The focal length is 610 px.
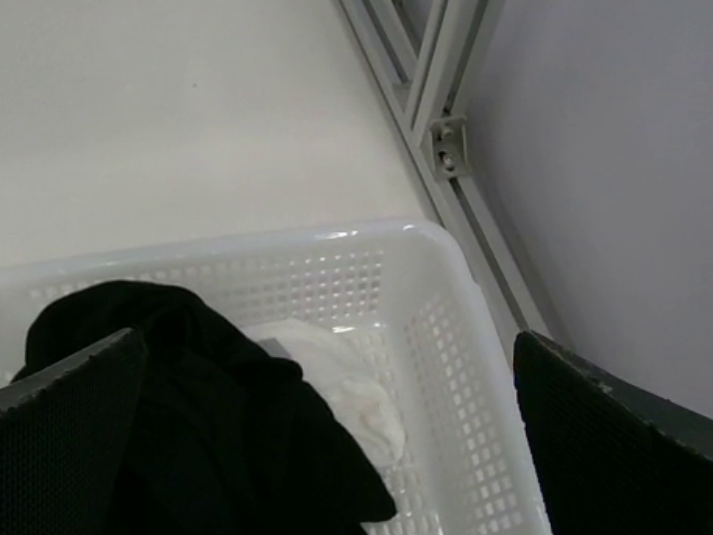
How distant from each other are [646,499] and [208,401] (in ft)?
0.86

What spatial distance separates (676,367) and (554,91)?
207 millimetres

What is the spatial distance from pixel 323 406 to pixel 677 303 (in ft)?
0.73

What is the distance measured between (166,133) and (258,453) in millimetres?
380

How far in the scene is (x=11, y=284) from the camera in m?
0.39

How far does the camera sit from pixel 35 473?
96 mm

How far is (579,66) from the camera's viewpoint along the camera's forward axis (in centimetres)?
41.2

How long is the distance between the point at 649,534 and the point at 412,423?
392 mm

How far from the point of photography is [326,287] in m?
0.47

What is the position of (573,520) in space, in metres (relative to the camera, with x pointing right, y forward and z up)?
(0.040, 0.113, -0.046)

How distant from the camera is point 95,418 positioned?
119 millimetres

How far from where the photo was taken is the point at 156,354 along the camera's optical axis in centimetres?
33.3

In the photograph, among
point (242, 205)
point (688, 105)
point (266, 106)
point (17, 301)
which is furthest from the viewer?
point (266, 106)

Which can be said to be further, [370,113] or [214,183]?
[370,113]

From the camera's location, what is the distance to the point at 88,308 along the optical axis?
13.72 inches

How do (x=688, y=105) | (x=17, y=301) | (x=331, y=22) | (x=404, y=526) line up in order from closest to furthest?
(x=688, y=105) → (x=17, y=301) → (x=404, y=526) → (x=331, y=22)

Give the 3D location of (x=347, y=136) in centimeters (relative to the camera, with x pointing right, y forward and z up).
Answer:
(-1.0, 61.5, 13.2)

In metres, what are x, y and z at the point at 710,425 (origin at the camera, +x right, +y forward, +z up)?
(0.052, 0.092, -0.023)

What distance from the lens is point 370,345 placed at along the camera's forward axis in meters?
0.50

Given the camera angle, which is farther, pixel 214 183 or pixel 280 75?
pixel 280 75

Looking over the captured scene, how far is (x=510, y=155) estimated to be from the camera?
20.66 inches

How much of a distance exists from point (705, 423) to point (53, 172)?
0.58m

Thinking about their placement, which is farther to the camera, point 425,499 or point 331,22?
point 331,22
